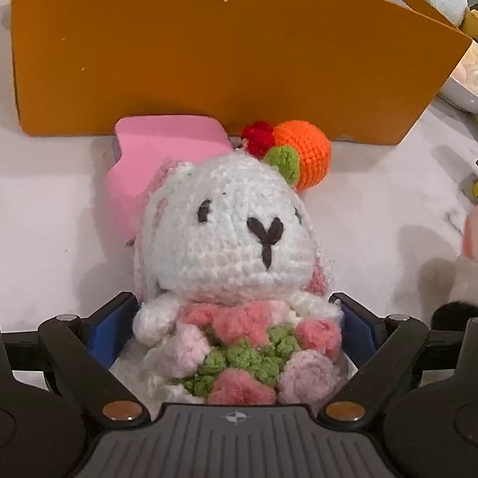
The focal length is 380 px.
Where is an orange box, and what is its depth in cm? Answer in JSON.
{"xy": [148, 5], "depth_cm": 15.7}
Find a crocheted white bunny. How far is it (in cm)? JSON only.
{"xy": [228, 255], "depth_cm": 10.8}
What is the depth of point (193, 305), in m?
0.110
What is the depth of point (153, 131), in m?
0.199
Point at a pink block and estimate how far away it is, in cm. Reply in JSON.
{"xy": [148, 140], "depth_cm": 19.4}
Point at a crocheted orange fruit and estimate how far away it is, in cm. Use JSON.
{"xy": [301, 136], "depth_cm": 21.0}
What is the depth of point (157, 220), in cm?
12.4
